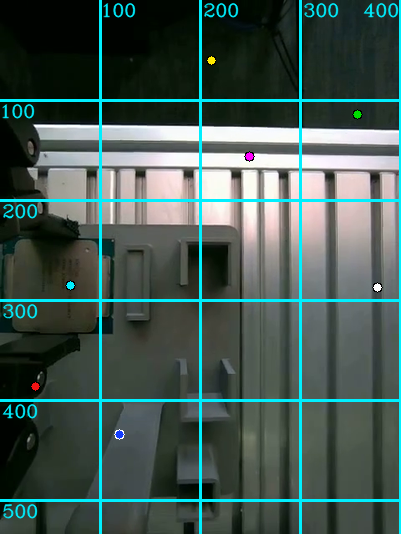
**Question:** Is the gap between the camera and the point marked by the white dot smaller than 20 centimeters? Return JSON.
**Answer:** {"result": false}

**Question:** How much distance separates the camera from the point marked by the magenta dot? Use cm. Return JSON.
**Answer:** {"result_cm": 27.8}

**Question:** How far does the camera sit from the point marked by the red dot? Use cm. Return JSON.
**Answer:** {"result_cm": 10.8}

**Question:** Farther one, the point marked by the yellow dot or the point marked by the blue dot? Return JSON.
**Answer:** {"result": "point marked by the yellow dot"}

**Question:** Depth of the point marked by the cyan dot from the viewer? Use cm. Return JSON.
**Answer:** {"result_cm": 15.1}

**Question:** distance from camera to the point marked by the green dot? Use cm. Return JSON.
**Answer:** {"result_cm": 116.5}

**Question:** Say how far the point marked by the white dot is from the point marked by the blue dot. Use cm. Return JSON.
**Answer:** {"result_cm": 23.3}

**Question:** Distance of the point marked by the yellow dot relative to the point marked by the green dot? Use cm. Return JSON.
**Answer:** {"result_cm": 55.0}

